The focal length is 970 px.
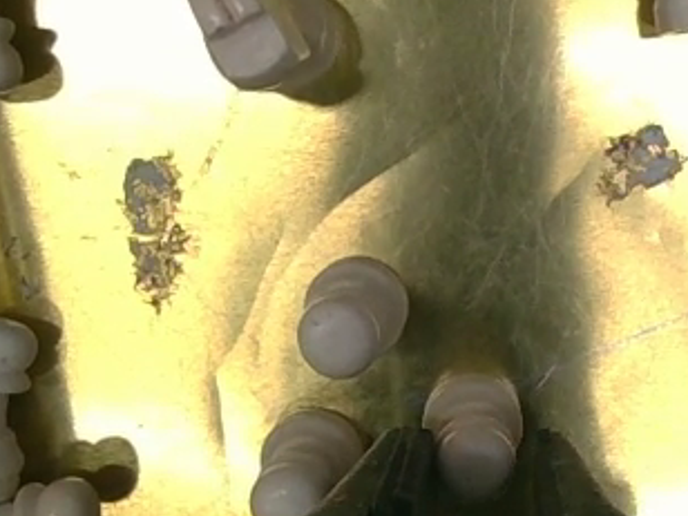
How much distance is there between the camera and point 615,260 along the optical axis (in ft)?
0.504

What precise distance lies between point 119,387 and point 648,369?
8.8 centimetres

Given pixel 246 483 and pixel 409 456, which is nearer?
pixel 409 456

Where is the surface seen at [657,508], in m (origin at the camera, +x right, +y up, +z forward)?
(0.054, -0.043, 0.158)

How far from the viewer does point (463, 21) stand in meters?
0.152

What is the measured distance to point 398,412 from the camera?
0.531 ft

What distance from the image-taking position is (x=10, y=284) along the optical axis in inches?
6.55

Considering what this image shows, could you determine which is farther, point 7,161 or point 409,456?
point 7,161

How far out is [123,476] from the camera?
0.556 ft

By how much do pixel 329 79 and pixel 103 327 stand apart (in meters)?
0.054

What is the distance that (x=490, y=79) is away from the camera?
15.3 cm

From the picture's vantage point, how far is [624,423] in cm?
15.7

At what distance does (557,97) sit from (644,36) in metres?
0.016

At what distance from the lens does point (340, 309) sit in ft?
0.440

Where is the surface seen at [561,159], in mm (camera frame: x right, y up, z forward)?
(35, 16, 153)

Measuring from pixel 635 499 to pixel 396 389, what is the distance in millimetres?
45

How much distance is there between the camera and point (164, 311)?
6.48 inches

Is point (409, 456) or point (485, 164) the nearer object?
point (409, 456)

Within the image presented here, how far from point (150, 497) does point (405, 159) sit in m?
0.071

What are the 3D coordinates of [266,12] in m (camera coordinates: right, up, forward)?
(-0.008, 0.029, 0.119)

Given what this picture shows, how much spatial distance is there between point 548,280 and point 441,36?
0.137 ft
